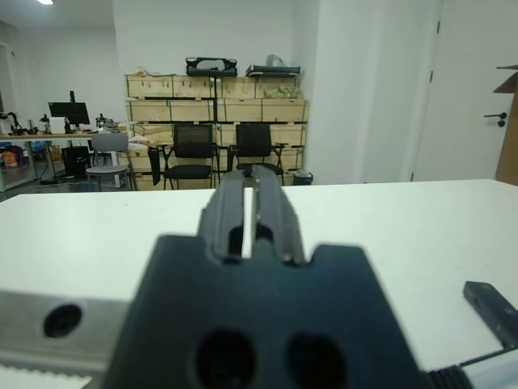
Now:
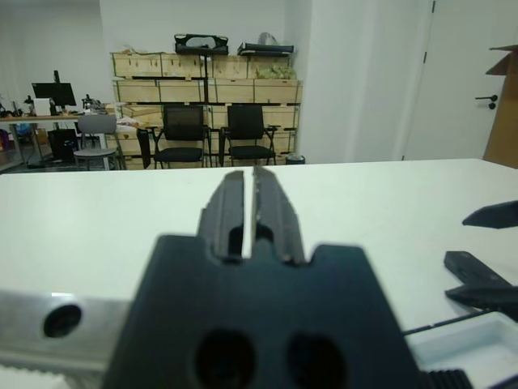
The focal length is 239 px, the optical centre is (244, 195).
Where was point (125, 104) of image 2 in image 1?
[137, 123]
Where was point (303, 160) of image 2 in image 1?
[311, 177]
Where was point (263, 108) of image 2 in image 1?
[271, 126]
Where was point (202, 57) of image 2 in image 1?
[212, 79]
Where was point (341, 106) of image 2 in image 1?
[348, 124]
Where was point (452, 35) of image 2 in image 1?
[457, 54]
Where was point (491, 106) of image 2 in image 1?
[501, 124]
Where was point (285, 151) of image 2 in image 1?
[292, 168]
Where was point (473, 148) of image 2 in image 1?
[484, 167]
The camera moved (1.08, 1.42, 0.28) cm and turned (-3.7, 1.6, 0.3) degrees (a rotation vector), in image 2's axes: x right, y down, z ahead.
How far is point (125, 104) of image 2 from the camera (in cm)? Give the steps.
Match in image 1: (137, 123)
Lens distortion: small
Without the rotation = (137, 123) rotated by (3.7, -1.6, -0.3) degrees = (126, 105)
Disparity in x = 126 - 125 = 1 px, too small to triangulate
Estimated depth ≈ 252.7 cm
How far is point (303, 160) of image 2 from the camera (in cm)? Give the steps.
Match in image 1: (311, 177)
Lens distortion: small
Without the rotation = (311, 177) rotated by (3.7, -1.6, -0.3) degrees = (304, 161)
Disparity in x = 304 - 303 = 1 px, too small to triangulate
Estimated depth ≈ 260.2 cm
